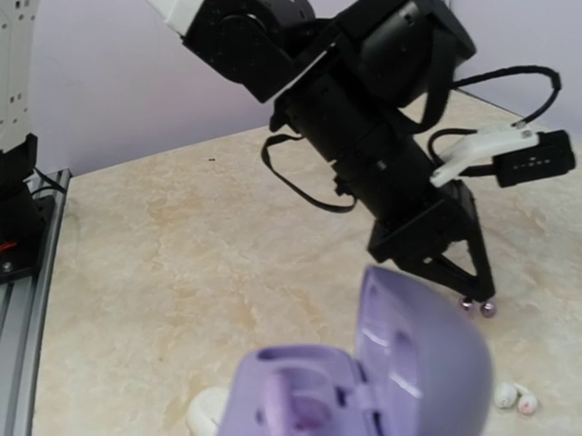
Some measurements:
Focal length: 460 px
| point (x=522, y=352) distance to camera | 309 mm |
| which nearer point (x=499, y=67) or point (x=241, y=249) | point (x=241, y=249) |
| point (x=322, y=112) range from camera | 292 mm |
| point (x=368, y=83) z-depth | 270 mm |
